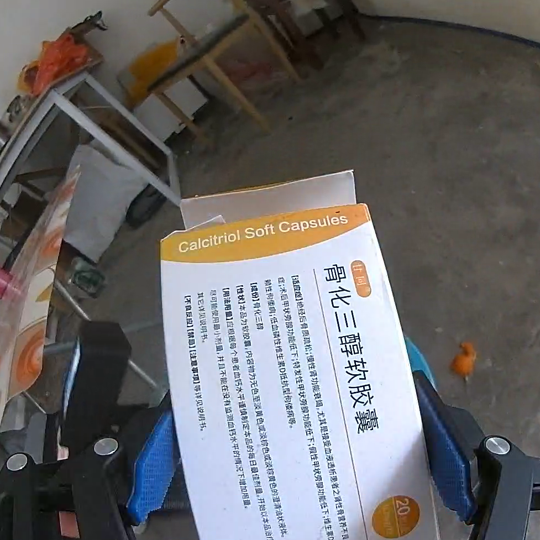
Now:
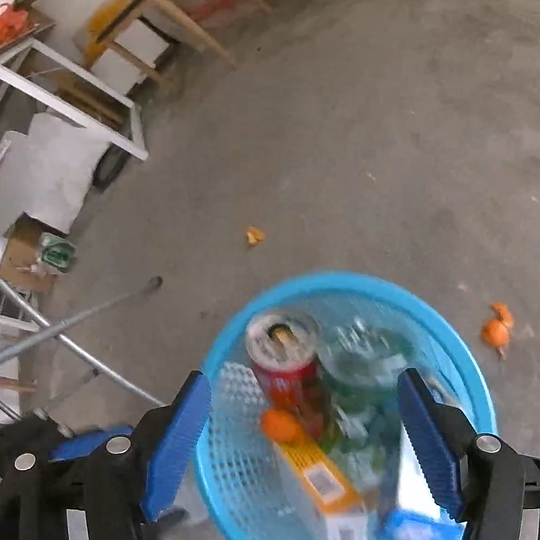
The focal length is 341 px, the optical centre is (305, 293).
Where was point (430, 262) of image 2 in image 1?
[413, 310]
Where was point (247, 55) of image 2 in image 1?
[278, 122]
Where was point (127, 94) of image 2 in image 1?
[166, 141]
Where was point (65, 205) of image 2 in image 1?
[98, 236]
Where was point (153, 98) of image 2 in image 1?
[190, 149]
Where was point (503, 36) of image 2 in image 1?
[493, 119]
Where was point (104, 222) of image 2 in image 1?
[135, 257]
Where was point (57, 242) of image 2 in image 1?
[89, 268]
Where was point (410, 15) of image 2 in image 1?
[420, 98]
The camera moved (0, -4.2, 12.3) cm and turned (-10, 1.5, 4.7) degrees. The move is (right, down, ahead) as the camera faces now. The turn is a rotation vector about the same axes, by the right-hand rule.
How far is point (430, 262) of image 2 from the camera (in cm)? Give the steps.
In image 1: (413, 310)
Lens distortion: too large to triangulate
Depth by eye ~ 41.7 cm
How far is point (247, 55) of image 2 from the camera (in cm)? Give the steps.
In image 1: (278, 122)
Lens distortion: too large to triangulate
Depth by eye ~ 87.0 cm
